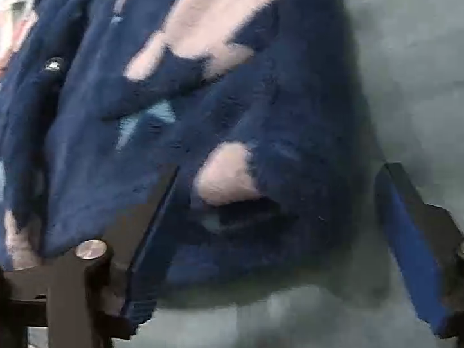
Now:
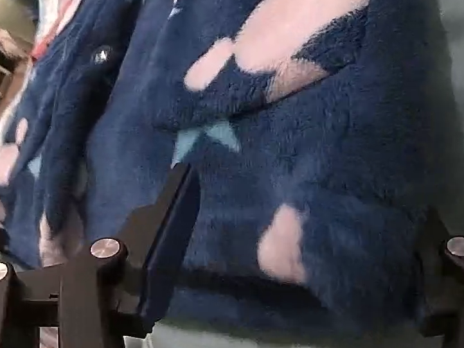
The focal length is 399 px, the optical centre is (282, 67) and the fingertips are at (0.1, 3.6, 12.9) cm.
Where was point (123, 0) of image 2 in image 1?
[72, 15]
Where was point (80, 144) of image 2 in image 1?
[36, 146]
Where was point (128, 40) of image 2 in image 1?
[76, 50]
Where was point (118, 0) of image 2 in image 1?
[67, 16]
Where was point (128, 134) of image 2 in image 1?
[78, 129]
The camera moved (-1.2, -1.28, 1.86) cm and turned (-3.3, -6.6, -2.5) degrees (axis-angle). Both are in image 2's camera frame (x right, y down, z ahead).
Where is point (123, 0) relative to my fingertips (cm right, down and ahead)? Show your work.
Same point in image 1: (72, 15)
Lens distortion: too large to triangulate
Estimated depth ≈ 26.0 cm
Right of the camera ≈ -11.1 cm
Down from the camera ≈ -4.7 cm
Offset = (right, down, depth) - fingertips = (-11.1, -4.7, 26.0) - (0.1, 3.6, 12.9) = (-11.2, -8.3, 13.1) cm
Between the fingers? no
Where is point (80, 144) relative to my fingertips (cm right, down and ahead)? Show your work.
Same point in image 1: (36, 146)
Lens distortion: too large to triangulate
Estimated depth ≈ 20.9 cm
Right of the camera ≈ -11.9 cm
Down from the camera ≈ 4.5 cm
Offset = (right, down, depth) - fingertips = (-11.9, 4.5, 20.9) - (0.1, 3.6, 12.9) = (-12.0, 0.9, 8.0) cm
Between the fingers? no
